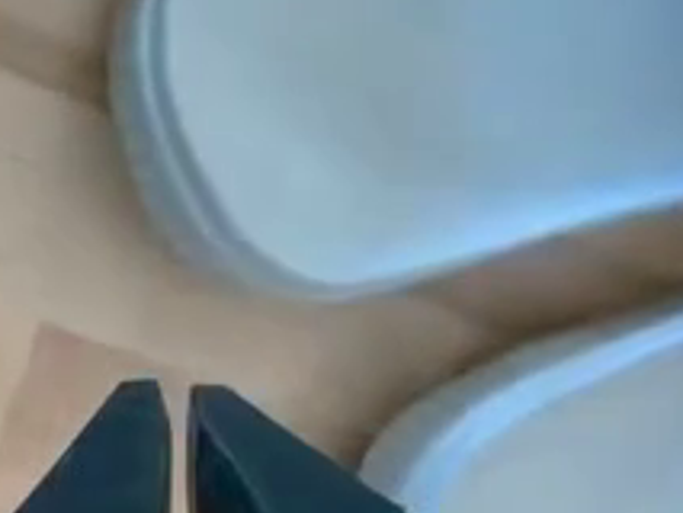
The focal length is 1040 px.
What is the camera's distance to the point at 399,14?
0.713ft

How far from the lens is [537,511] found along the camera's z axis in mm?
239

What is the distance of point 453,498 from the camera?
0.226 m

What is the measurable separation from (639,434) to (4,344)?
14.1 cm

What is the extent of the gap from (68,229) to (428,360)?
0.087m

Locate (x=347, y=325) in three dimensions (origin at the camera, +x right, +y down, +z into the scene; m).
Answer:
(0.000, 0.015, 0.232)

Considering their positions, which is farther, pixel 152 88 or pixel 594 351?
pixel 594 351

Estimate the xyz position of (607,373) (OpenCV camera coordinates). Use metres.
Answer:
(0.055, 0.025, 0.242)

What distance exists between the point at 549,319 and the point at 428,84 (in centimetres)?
6.7

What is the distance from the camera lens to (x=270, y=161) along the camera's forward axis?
205 mm

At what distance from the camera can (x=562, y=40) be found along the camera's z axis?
0.234m

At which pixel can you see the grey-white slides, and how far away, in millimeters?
(588,30), 236 millimeters

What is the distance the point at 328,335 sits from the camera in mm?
230

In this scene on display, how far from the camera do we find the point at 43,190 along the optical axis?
0.198m

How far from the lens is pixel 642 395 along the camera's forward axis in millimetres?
248

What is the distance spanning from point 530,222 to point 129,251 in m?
0.084
